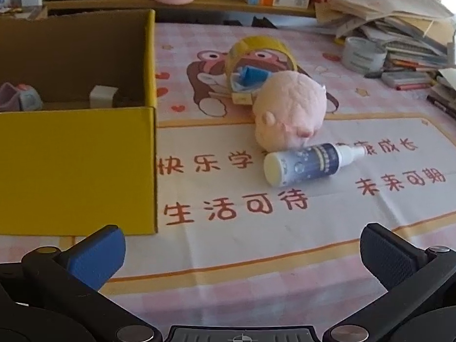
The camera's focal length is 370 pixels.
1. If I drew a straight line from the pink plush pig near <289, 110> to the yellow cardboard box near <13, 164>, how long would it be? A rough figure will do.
25 cm
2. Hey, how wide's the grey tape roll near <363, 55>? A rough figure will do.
8 cm
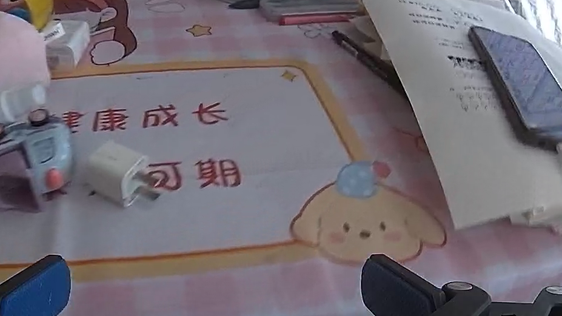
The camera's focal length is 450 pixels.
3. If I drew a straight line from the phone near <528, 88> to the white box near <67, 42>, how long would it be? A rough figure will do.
39 cm
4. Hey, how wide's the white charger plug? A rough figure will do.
3 cm
